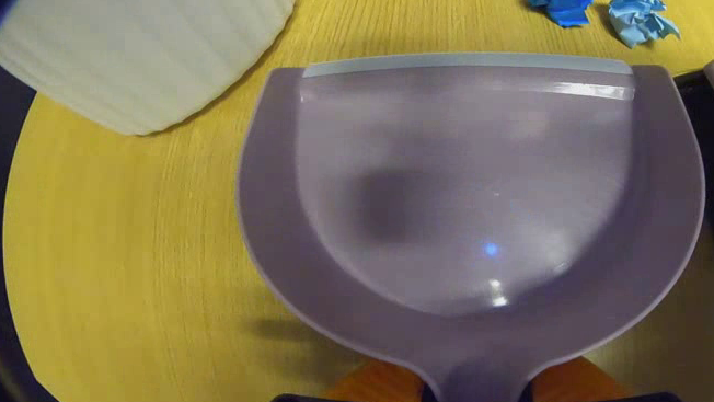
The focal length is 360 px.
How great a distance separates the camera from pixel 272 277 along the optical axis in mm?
129

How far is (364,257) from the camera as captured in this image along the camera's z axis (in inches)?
6.01

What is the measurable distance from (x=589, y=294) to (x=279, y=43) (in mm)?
242

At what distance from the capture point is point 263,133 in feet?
0.525

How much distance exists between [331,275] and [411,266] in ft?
0.114

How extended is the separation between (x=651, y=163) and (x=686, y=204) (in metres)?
0.030

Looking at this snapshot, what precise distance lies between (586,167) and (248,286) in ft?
0.586

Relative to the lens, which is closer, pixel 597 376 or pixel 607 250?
pixel 597 376

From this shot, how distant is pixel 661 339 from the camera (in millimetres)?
113

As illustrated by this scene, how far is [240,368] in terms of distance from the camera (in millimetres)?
166

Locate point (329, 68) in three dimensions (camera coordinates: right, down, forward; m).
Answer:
(-0.018, -0.075, 0.167)

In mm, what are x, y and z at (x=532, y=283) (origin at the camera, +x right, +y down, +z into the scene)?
(71, 40, 128)

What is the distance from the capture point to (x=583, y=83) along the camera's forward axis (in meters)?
0.130

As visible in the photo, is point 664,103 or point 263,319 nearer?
point 664,103

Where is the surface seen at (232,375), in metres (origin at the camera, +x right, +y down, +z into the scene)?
(-0.078, 0.105, 0.166)

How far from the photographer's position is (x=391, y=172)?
15.8 centimetres

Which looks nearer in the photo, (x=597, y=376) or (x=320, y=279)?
(x=597, y=376)

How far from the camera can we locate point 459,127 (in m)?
0.151

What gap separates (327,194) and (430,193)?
4.8cm

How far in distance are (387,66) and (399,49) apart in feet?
0.147

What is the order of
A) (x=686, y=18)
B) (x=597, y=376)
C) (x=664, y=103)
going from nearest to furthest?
(x=597, y=376) → (x=664, y=103) → (x=686, y=18)

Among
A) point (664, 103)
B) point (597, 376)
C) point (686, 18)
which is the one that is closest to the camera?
point (597, 376)

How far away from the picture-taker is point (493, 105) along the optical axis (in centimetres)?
14.6
